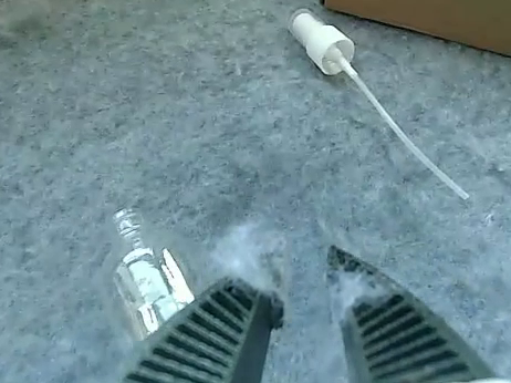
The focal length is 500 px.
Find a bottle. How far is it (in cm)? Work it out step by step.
Pixel: (150, 276)
Edge pixels: (114, 280), (179, 257)
Span in the image = √((179 − 114)² + (280 − 257)²) = 69 px
Physical span ≈ 3.1 cm
Distance = focal length × physical span ÷ span in the image = 500 × 3.1 ÷ 69 = 22.5 cm
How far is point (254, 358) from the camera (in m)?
0.106
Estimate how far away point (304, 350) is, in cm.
20.7
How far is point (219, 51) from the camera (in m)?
0.308
